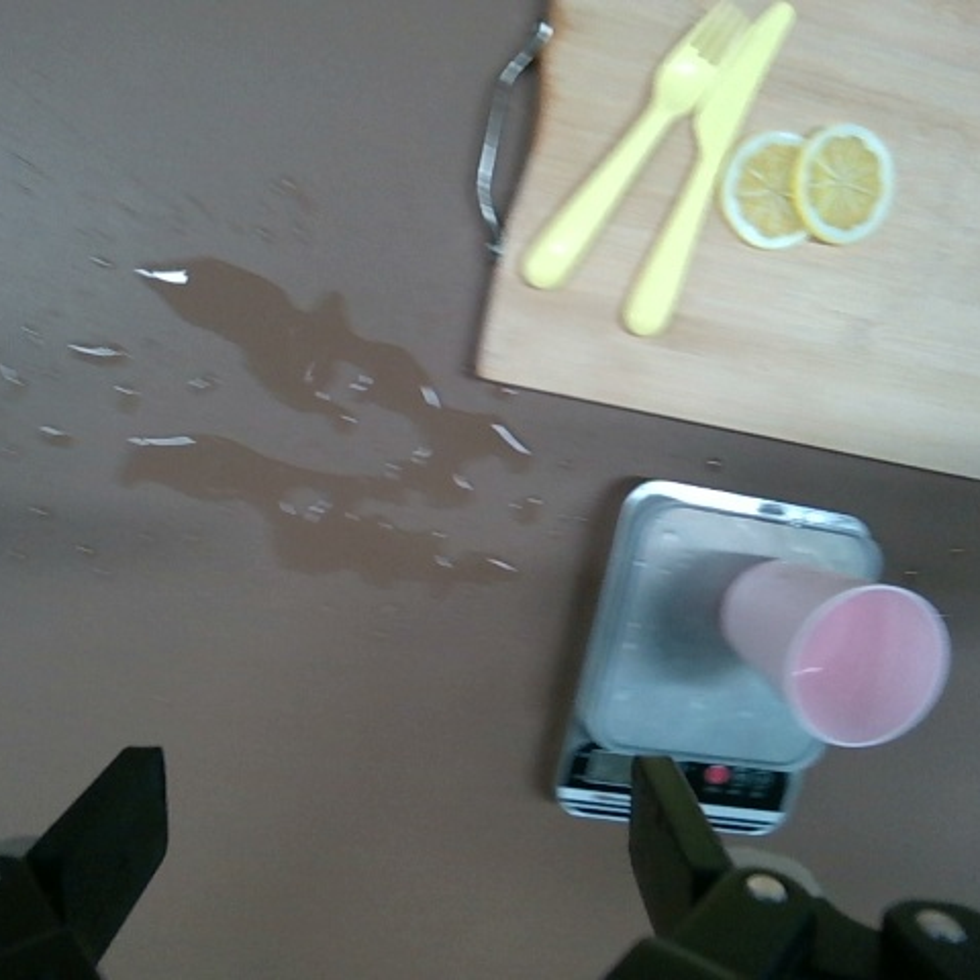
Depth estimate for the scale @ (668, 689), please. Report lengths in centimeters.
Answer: 43.4cm
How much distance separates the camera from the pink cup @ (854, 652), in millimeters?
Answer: 354mm
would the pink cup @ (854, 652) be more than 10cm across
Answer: no
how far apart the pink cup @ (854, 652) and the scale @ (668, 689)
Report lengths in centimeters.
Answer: 10.7cm
